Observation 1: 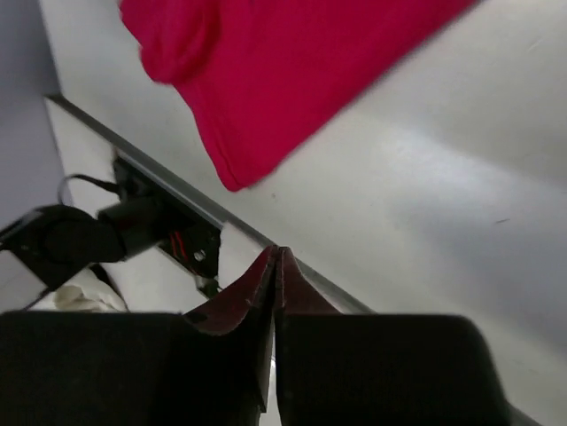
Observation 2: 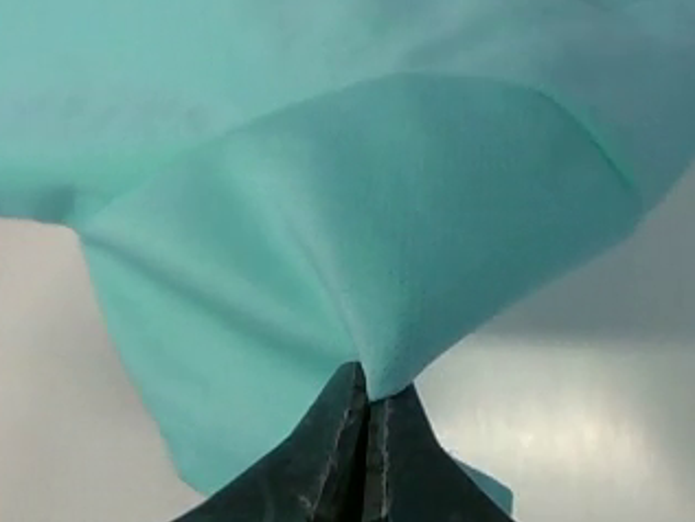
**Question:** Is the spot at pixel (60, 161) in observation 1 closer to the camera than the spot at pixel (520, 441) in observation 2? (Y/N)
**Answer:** N

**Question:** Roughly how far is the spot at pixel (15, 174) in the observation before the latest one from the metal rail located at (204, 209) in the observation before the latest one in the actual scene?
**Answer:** 395 mm

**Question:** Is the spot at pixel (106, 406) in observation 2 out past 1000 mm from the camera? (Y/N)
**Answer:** N

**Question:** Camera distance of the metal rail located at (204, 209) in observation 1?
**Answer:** 358 mm

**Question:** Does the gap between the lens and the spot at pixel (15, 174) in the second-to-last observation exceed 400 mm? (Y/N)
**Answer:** Y

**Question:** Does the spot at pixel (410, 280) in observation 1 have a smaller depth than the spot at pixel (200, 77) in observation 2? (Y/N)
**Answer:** Y

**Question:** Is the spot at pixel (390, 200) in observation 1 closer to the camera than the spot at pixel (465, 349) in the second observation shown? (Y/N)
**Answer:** Y

